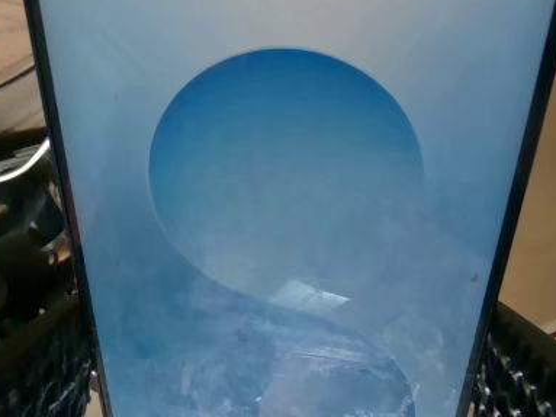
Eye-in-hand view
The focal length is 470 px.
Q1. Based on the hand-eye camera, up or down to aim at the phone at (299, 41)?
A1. up

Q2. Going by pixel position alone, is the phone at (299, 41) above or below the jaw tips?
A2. above

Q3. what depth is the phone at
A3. 68 mm

